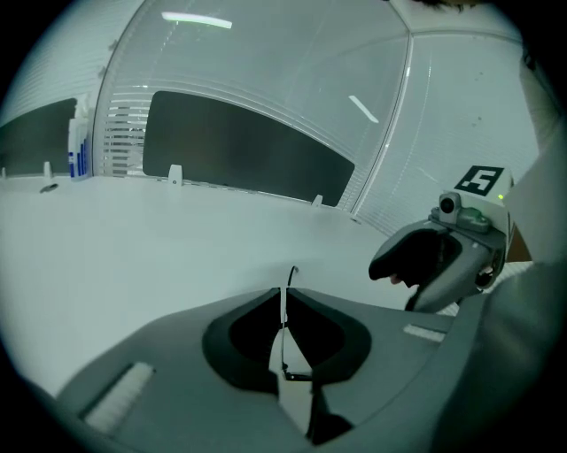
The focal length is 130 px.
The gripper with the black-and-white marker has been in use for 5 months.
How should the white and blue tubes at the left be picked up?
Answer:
Close the jaws gently around the middle of one upright tube and lift it straight up so the others aren't knocked over.
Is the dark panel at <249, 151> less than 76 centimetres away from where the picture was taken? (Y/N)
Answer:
Y
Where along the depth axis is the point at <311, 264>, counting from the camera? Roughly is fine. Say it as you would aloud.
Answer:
twenty-three centimetres
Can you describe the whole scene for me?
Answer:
A gripper reaches over a mostly empty white table, with a second gripper carrying a black-and-white square marker on the right. Behind the table are dark panels and a glass partition with blinds, and some white and blue tubes stand at the far left.
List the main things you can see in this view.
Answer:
White table, dark panels, glass partition, two grippers, white and blue tubes
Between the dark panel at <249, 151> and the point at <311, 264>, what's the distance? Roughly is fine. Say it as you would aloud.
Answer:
thirty-six centimetres
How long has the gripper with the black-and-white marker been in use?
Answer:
5 months
